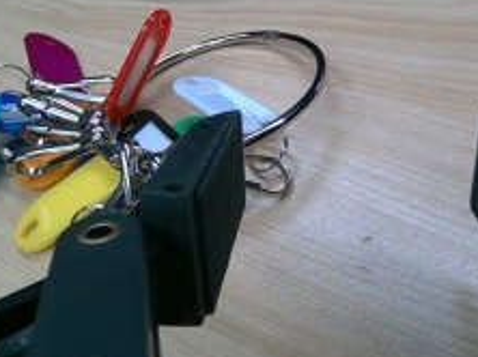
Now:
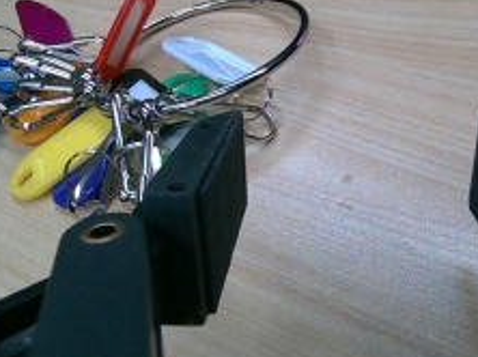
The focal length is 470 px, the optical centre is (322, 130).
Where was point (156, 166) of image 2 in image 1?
hidden
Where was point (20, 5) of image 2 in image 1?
[29, 39]
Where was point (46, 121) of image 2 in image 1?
[53, 166]
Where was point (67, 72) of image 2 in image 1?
[76, 114]
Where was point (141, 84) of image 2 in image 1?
[150, 128]
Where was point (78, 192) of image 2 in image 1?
hidden
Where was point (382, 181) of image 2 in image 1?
[404, 244]
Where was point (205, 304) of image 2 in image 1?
on the gripper
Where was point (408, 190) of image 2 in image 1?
[432, 255]
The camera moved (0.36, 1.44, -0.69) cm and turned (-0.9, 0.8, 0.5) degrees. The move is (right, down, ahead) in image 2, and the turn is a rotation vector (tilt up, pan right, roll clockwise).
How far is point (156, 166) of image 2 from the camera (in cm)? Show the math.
Same point in image 1: hidden, so can't triangulate
Depth ~ 13.8 cm
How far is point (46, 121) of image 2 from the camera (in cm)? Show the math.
Same point in image 1: (53, 166)
Lens distortion: small
Corrected for the turn = (53, 166) rotated by (0.9, -0.8, -0.5) degrees = (45, 161)
Parallax in y = 161 - 121 = 40 px
Pixels from centre = 161 - 130 = 31 px
Depth = (focal length * move down - pixels from centre * move ahead) / parallax = (470 * 1.44 - 31 * (-0.69)) / 40 = (676.8 - (-21.39)) / 40 = 698.19 / 40 = 17.5 cm
